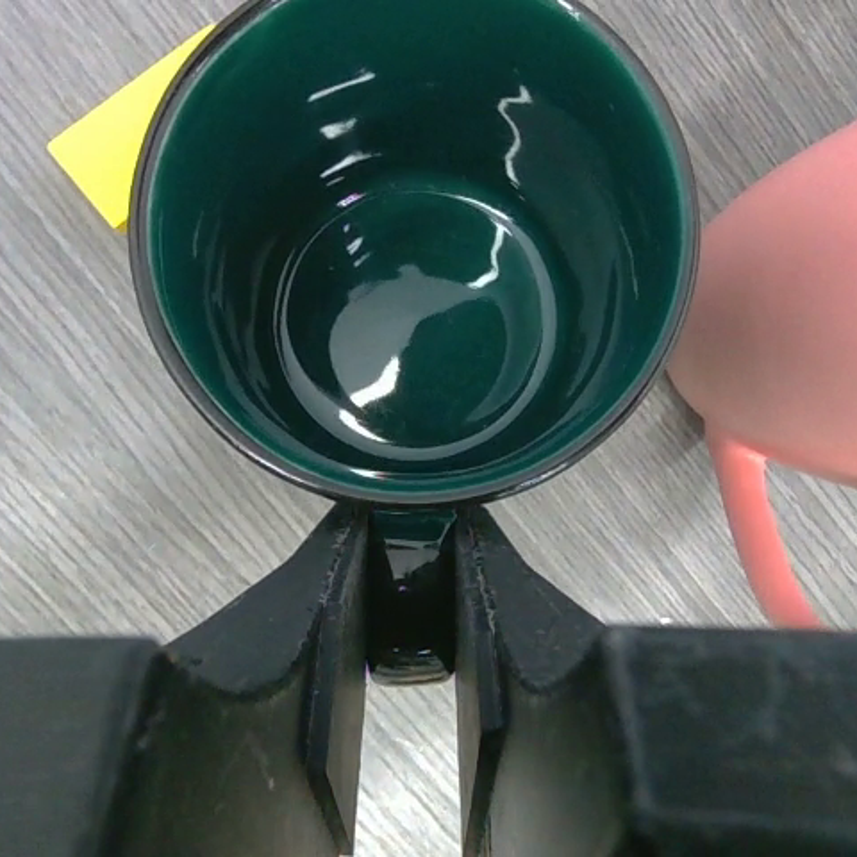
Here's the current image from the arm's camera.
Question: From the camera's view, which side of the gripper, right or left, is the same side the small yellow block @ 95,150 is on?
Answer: left

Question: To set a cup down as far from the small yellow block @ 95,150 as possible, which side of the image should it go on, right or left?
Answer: right

